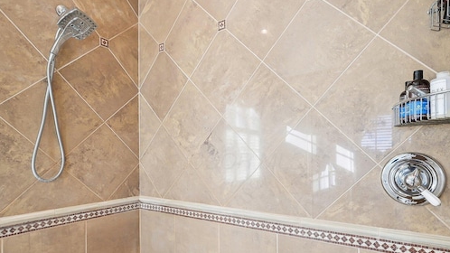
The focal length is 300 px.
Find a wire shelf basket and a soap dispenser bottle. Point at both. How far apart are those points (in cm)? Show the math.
Wire shelf basket: pixel (448, 105), depth: about 78.6 cm
Soap dispenser bottle: pixel (420, 101), depth: about 83.9 cm
Offset in the image plane: about 4.6 cm
Depth offset = 83.9 - 78.6 = 5.3 cm
Distance = sqrt(offset in the image plane^2 + depth offset^2) = sqrt(4.6^2 + 5.3^2) = 7.0 cm
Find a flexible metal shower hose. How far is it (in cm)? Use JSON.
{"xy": [43, 119], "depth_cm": 122.8}
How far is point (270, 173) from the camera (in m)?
1.213
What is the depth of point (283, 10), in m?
1.169
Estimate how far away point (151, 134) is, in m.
1.611
